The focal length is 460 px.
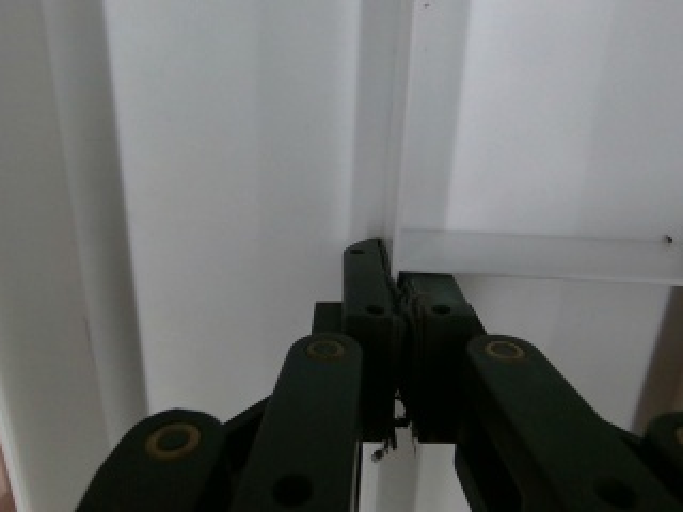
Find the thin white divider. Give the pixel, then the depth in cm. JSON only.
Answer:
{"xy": [583, 257], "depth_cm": 11.9}

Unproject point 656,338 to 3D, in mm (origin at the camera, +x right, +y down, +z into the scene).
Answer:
(108, 28, 155)

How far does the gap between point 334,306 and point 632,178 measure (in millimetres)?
98

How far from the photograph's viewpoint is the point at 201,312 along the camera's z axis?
0.168 meters

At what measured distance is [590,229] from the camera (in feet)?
0.461

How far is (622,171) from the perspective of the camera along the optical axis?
0.432 feet

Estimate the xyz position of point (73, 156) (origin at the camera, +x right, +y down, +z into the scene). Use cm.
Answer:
(-9.1, -3.4, 15.8)

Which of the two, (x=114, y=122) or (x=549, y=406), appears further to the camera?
(x=114, y=122)

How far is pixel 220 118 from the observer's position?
0.479 ft

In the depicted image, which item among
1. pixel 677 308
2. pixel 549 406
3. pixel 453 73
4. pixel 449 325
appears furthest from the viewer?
pixel 677 308

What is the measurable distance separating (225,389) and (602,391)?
0.458ft

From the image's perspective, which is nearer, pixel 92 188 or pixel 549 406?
pixel 549 406

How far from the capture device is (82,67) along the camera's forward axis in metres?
0.152

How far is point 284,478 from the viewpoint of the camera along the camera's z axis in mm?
50

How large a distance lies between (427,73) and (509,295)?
0.076m

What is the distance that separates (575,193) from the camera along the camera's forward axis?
13.5 cm

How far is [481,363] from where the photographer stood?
68 millimetres

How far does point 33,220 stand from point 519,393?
0.155 meters
